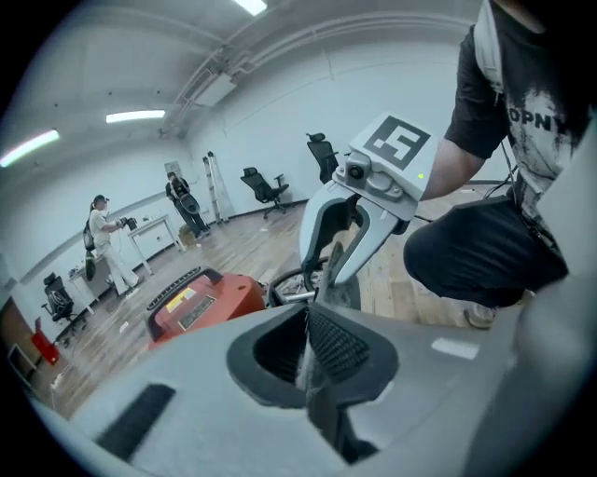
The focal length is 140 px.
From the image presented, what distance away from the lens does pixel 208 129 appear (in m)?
2.948

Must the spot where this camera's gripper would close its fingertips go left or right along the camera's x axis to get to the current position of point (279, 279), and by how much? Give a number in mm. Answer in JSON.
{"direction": "left", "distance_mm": 140}

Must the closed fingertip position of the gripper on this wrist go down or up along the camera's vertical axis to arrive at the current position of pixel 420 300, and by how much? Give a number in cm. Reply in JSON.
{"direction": "down", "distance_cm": 23.1}

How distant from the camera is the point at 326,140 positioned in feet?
7.329

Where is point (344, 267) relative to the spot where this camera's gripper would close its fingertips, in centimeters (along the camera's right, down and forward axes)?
(3.5, -2.1, 2.5)

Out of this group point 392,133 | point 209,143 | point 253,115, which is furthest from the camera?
point 209,143

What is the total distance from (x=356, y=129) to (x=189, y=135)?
4.942 m

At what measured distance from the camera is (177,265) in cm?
179.3

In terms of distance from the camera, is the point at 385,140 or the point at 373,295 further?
the point at 373,295

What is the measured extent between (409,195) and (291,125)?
3.037m

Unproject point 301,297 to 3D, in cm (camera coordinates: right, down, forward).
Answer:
(0.2, 29.3, 63.2)

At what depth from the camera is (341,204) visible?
161 mm

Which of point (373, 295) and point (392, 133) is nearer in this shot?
point (392, 133)

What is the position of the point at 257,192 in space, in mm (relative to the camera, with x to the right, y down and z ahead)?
(-883, -887, 2720)

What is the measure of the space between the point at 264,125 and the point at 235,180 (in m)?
1.615

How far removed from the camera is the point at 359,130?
6.395 feet

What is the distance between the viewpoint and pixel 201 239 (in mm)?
2799

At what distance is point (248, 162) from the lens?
303.5 centimetres

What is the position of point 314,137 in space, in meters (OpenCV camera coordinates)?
(0.224, -1.654, 2.067)

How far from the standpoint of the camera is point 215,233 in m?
2.885

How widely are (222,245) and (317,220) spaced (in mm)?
2204

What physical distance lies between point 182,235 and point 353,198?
4.728 metres

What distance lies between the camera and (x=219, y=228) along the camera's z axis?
3253 millimetres

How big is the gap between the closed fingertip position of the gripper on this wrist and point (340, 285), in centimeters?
4.0

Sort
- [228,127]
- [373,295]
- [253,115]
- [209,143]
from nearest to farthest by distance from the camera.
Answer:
[373,295] → [253,115] → [228,127] → [209,143]

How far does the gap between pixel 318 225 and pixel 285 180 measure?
3033 mm
